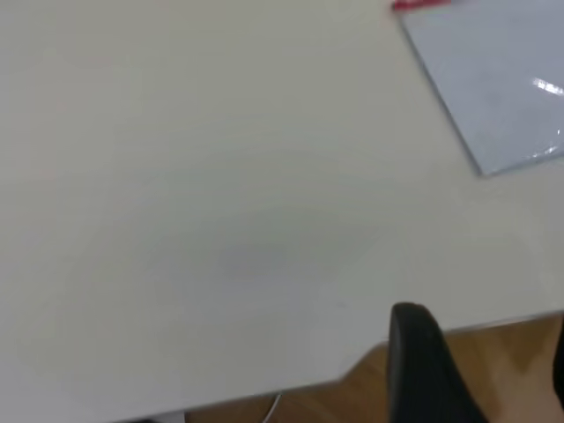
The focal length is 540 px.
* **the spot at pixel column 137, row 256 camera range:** 50.0cm
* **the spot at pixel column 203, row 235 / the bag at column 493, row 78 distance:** 35.1cm
